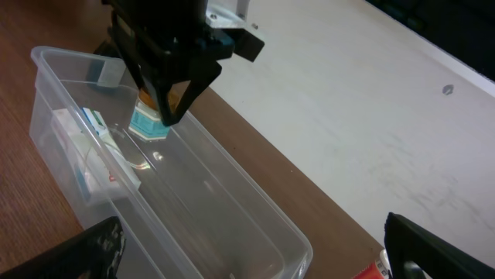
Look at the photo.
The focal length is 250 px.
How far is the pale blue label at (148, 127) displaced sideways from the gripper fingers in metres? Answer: 0.10 meters to the left
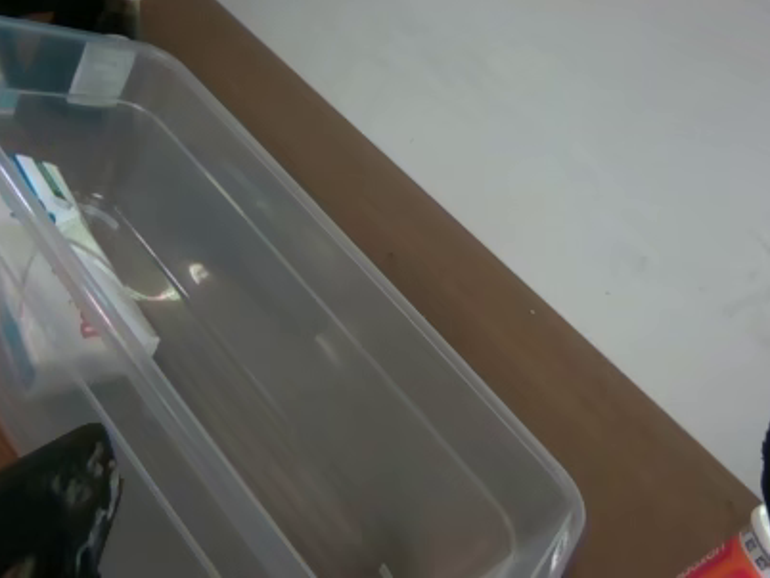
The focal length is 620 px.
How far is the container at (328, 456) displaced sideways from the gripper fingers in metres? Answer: 0.05 meters to the left
